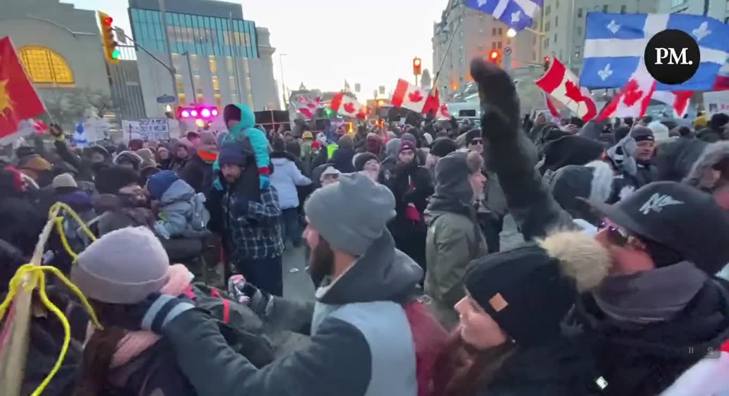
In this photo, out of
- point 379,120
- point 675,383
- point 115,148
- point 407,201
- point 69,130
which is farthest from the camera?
point 69,130

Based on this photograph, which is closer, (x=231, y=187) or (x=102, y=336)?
(x=102, y=336)

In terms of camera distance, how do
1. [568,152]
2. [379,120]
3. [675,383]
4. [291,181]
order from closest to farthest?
[675,383]
[568,152]
[291,181]
[379,120]

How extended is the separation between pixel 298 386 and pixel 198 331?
398 mm

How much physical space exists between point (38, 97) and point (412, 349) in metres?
4.47

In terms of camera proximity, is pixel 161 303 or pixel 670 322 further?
pixel 161 303

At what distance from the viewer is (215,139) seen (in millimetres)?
6555

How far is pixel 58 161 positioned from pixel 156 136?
607 cm

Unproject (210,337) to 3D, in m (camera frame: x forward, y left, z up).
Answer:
(1.50, 0.55, -0.49)

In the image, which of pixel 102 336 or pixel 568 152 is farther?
pixel 568 152

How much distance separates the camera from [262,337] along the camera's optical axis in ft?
6.15

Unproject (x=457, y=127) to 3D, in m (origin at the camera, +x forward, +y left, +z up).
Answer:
(12.87, -2.79, 2.12)

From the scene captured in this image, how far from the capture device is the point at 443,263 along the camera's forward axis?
9.55 feet

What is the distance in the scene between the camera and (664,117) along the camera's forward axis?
1579 cm

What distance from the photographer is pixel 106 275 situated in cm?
153

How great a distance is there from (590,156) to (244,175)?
3063 mm

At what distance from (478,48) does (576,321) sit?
80.6 m

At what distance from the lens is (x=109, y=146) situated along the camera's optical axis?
12562mm

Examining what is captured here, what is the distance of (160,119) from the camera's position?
1275 cm

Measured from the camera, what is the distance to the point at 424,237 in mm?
5047

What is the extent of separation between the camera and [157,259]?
63.6 inches

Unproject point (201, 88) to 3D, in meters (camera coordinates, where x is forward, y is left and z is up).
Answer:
(72.25, 27.54, 18.50)

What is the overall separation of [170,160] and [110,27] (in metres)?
8.57
